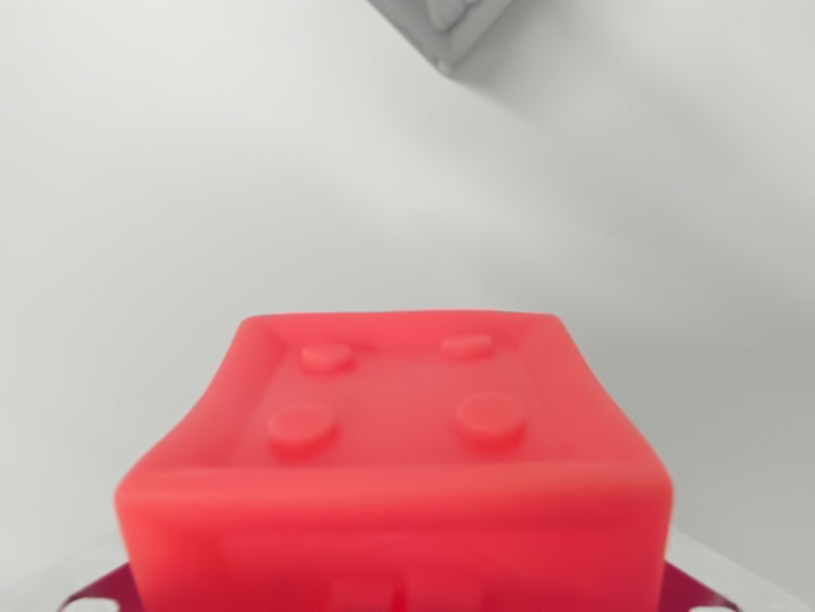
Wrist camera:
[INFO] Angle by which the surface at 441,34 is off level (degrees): 2°
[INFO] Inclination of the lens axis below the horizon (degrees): 74°
